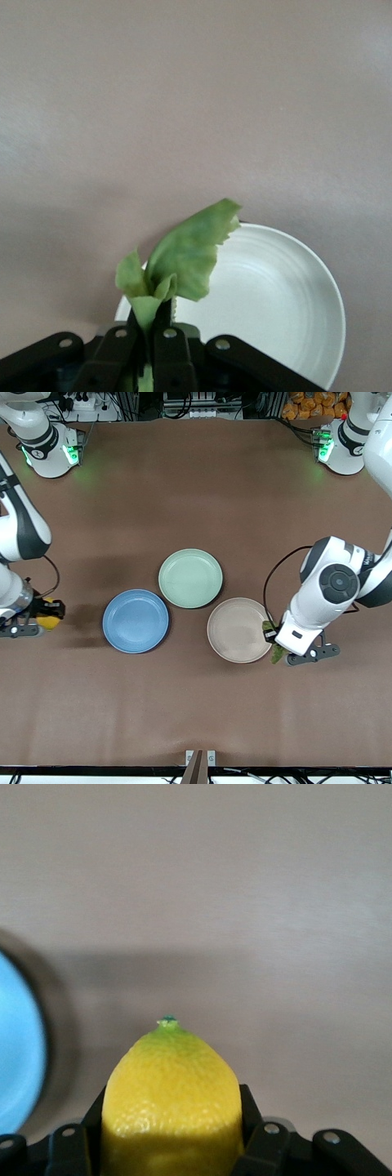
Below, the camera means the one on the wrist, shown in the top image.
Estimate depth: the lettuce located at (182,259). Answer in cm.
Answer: roughly 14.5 cm
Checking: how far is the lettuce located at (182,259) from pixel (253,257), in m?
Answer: roughly 0.147 m
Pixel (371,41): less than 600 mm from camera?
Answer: yes
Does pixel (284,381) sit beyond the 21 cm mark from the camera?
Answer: no
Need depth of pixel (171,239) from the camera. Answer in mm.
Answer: roughly 150 mm
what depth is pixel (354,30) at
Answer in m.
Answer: roughly 0.293 m
